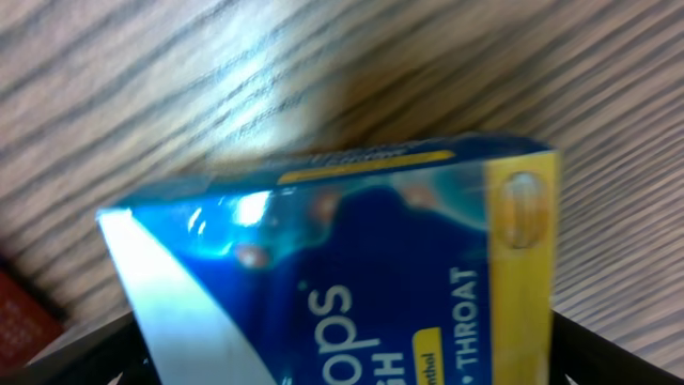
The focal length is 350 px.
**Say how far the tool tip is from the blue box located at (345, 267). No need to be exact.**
About 4 cm.

